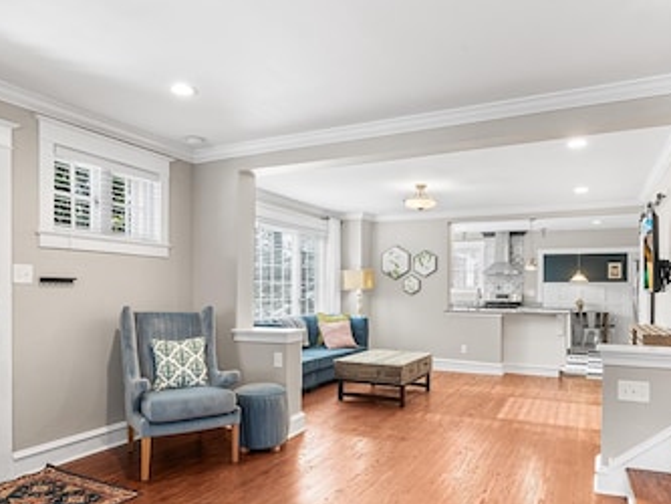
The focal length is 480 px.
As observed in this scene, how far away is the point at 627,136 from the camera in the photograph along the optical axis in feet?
12.1

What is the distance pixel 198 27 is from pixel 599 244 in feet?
26.4

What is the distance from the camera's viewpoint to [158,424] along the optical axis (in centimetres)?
301

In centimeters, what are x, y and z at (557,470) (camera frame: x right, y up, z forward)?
(150, -148, 301)

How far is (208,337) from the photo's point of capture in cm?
382

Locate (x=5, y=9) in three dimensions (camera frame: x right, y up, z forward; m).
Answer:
(-1.43, 1.04, 2.29)

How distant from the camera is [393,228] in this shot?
25.5 ft

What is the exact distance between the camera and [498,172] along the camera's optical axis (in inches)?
194

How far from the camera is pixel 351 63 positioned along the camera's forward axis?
2.67 m

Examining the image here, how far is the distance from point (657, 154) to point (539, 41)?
2.56 m

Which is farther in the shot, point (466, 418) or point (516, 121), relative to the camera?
point (466, 418)

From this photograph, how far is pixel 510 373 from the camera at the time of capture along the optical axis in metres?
6.83

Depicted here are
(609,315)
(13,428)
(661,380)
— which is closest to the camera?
(661,380)

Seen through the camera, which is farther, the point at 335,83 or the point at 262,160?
the point at 262,160

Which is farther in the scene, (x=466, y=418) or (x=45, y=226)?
(x=466, y=418)

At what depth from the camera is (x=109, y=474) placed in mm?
3071

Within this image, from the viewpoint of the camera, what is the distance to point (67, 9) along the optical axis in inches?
89.3

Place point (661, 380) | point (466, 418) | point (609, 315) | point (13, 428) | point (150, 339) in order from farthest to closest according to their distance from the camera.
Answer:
point (609, 315), point (466, 418), point (150, 339), point (13, 428), point (661, 380)

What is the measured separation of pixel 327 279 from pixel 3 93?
5.10m

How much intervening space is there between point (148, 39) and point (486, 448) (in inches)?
135

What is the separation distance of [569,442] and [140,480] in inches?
124

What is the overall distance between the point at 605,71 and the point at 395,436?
2.96 metres

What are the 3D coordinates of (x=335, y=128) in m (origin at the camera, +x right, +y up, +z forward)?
(0.02, 0.89, 3.66)
